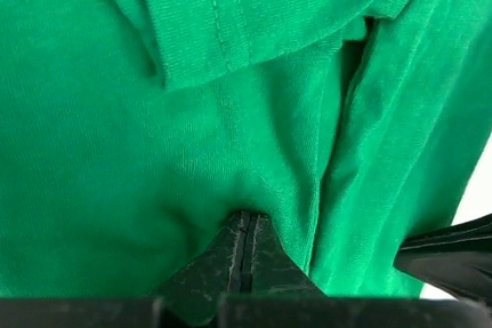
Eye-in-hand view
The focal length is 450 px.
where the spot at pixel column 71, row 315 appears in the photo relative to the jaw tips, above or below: Below.
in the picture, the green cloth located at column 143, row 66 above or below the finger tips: Above.
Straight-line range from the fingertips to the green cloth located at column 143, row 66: 0.064 m.
